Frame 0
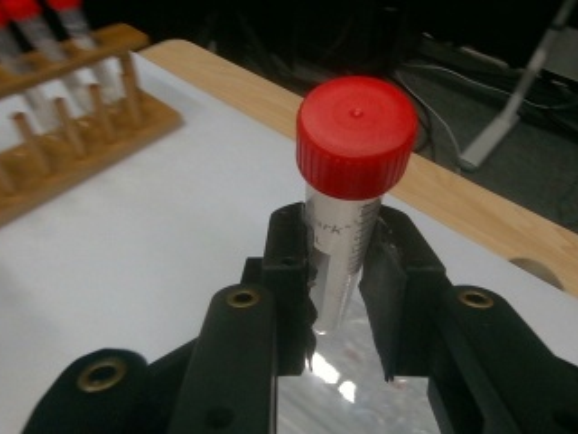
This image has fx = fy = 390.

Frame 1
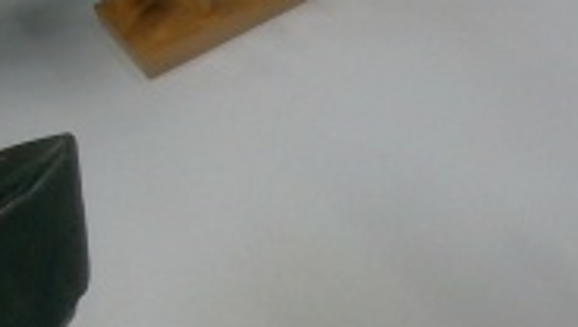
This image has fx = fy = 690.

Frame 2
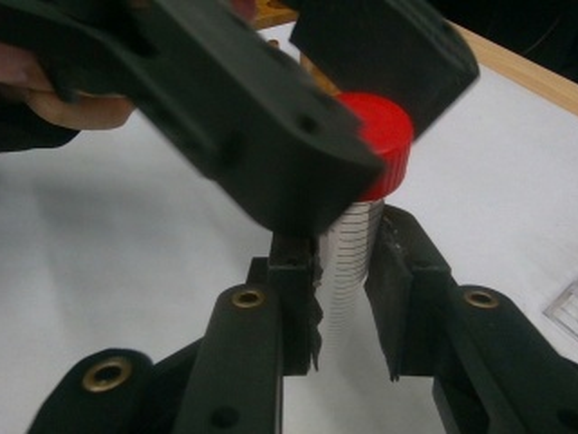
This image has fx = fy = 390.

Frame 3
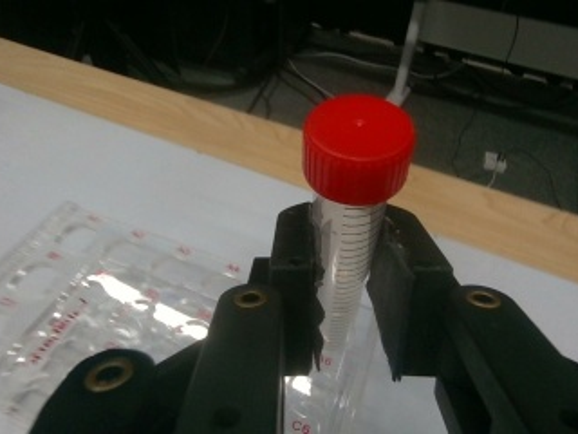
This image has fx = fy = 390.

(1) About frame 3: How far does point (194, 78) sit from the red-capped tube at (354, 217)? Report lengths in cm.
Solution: 160.3
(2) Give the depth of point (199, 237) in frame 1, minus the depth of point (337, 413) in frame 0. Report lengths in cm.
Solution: 6.7
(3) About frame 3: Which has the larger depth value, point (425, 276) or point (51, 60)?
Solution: point (51, 60)
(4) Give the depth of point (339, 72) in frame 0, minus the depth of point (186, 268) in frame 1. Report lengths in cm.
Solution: 123.2
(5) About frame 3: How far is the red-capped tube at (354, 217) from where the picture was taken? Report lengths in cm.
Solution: 7.1
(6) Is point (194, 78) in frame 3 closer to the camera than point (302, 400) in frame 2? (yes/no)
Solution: no
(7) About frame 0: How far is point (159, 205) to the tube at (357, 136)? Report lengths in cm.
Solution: 30.8
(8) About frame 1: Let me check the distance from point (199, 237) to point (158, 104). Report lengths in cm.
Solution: 9.0
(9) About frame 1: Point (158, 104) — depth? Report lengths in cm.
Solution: 35.4
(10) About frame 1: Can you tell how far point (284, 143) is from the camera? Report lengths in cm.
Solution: 32.2
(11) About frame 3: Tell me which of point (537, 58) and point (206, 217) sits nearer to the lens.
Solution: point (206, 217)
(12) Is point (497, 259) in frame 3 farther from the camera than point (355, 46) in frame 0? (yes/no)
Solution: no
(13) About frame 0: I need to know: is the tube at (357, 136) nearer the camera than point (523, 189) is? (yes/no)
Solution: yes
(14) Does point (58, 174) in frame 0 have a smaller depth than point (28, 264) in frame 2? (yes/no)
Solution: no
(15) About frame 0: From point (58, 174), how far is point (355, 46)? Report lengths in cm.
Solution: 133.0
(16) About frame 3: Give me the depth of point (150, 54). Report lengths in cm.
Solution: 143.9
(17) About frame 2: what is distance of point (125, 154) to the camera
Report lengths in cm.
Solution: 32.9
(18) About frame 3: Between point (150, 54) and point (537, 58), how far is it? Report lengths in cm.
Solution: 135.4
